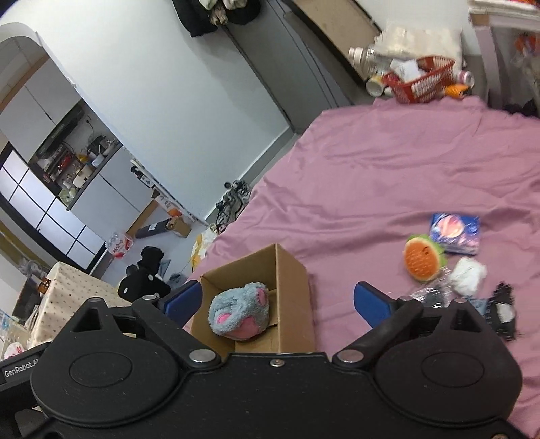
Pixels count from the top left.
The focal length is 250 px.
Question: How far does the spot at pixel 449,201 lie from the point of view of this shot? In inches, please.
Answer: 12 in or so.

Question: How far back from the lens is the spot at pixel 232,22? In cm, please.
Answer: The camera is 101 cm from the spot at pixel 232,22.

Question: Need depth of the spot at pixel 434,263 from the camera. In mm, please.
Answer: 250 mm, roughly.

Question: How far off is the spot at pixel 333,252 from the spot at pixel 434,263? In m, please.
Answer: 0.17 m

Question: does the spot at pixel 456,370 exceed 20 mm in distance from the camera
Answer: Yes

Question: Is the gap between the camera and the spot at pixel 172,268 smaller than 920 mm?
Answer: No

